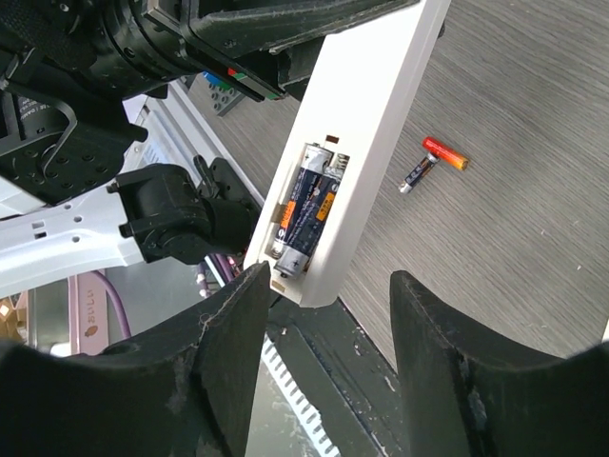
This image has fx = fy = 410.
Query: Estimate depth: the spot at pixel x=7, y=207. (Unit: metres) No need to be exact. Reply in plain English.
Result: The camera sees the spot at pixel x=7, y=207 at a depth of 0.27 metres.
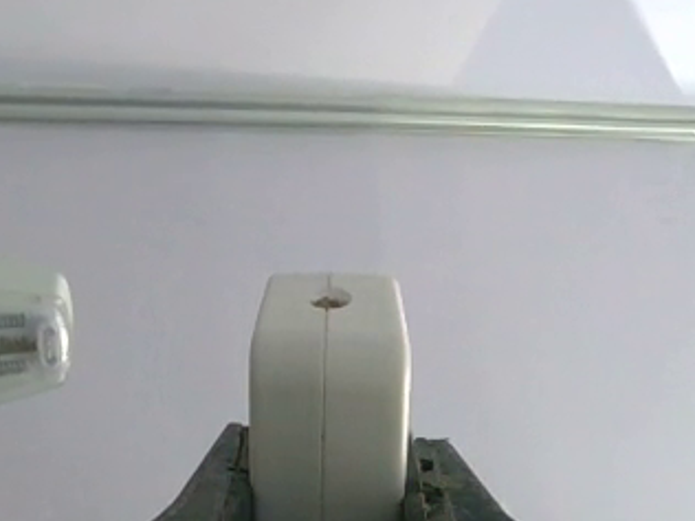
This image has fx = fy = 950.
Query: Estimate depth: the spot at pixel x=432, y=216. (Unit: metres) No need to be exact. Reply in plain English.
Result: The camera sees the spot at pixel x=432, y=216 at a depth of 1.05 metres.
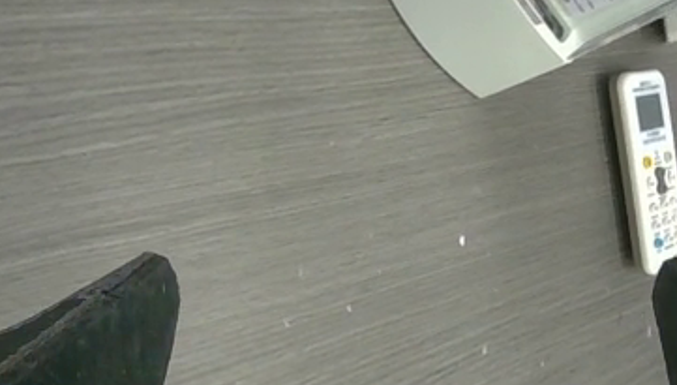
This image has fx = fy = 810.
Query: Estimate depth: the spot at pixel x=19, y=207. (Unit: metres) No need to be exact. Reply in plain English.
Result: The camera sees the spot at pixel x=19, y=207 at a depth of 0.31 metres.
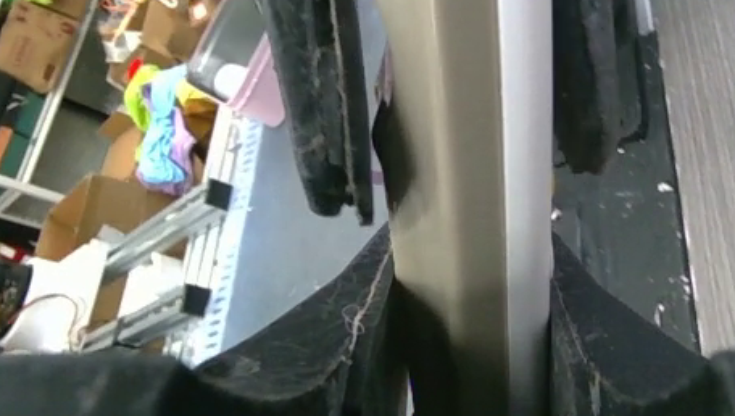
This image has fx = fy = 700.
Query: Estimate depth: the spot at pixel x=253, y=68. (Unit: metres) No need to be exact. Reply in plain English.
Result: The camera sees the spot at pixel x=253, y=68 at a depth of 0.71 metres.
